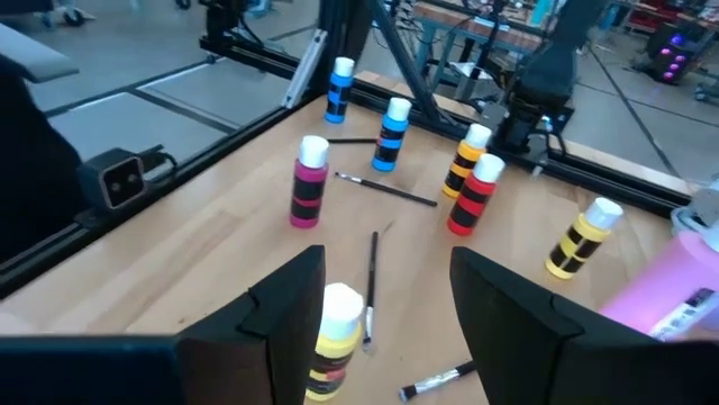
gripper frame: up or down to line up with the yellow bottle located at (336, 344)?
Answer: down
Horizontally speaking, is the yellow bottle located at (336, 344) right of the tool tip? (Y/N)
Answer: N
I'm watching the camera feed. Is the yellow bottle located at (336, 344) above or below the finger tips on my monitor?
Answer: below
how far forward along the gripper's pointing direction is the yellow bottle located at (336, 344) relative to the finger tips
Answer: 79 mm
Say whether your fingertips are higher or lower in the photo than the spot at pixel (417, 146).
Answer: lower
